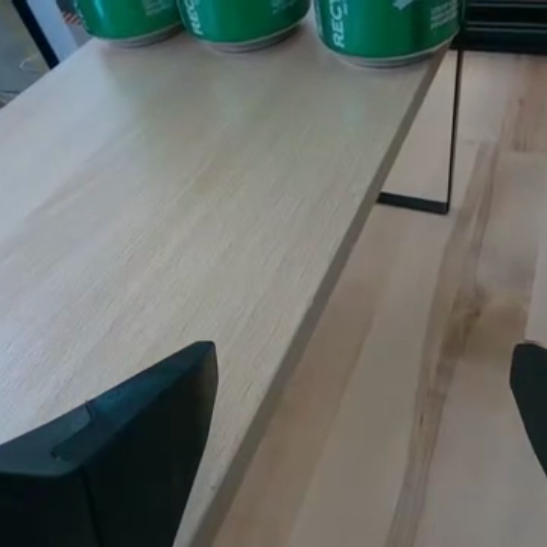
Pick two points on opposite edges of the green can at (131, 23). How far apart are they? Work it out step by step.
Physical size ~ 5.0 cm
Edge pixels: (84, 23), (180, 23)
Size in pixels = 180 - 84 = 96 px
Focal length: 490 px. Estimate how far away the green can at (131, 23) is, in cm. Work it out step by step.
Distance from the camera = focal length * physical size / size in pixels = 490 * 5.0 / 96 = 25.5 cm
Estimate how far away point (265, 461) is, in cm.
26.1
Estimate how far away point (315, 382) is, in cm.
28.7
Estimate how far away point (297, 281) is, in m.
0.15
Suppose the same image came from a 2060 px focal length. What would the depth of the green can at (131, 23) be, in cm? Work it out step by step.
Distance from the camera = focal length * physical size / size in pixels = 2060 * 5.0 / 96 = 107.3 cm
